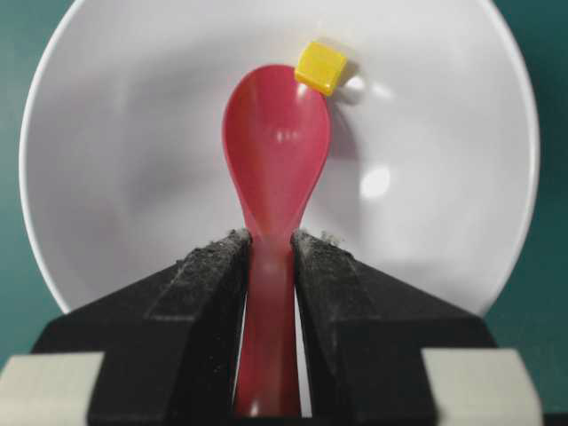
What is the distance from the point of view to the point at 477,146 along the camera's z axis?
0.178 m

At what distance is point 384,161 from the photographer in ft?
0.699

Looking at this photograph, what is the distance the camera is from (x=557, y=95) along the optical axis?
22.4 centimetres

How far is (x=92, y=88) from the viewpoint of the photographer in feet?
0.642

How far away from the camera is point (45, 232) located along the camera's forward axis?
18.2 cm

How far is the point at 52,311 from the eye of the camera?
0.245 meters

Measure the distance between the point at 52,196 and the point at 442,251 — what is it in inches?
4.99

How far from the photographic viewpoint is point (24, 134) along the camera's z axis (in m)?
0.180

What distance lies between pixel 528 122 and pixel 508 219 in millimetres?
28

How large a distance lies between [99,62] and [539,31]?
166 millimetres

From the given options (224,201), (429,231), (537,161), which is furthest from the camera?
(224,201)

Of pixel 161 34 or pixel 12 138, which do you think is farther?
pixel 12 138

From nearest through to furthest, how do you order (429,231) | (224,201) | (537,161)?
1. (537,161)
2. (429,231)
3. (224,201)

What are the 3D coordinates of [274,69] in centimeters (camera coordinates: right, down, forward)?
(-0.2, -5.4, 20.4)

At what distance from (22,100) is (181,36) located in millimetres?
89

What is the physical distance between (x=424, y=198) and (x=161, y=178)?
98mm

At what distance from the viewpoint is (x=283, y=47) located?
215 millimetres

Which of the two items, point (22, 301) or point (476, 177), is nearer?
point (476, 177)

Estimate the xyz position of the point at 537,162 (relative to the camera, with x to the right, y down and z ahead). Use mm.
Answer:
(73, -17, 163)

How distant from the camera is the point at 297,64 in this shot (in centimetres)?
21.8

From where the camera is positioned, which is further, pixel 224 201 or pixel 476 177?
pixel 224 201

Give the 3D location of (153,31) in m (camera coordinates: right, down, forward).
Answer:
(-0.044, -0.066, 0.200)

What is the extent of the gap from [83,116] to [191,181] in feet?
0.157
